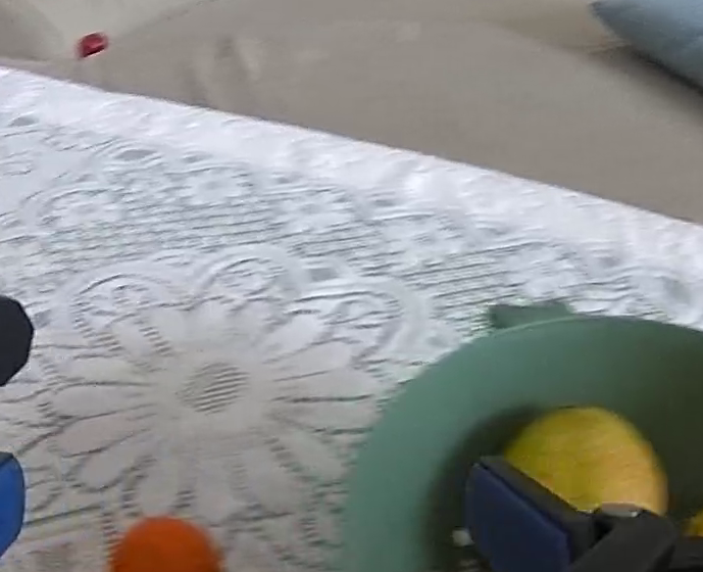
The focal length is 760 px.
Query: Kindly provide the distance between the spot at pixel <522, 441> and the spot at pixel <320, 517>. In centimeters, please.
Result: Approximately 9 cm.
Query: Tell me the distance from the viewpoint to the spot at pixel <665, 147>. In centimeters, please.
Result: Approximately 61 cm.
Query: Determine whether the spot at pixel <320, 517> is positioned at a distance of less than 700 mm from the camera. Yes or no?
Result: Yes.
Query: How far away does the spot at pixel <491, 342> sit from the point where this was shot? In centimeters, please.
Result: Approximately 26 cm.
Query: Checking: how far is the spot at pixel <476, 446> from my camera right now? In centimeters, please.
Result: Approximately 27 cm.
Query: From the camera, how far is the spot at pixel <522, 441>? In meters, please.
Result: Approximately 0.25 m.
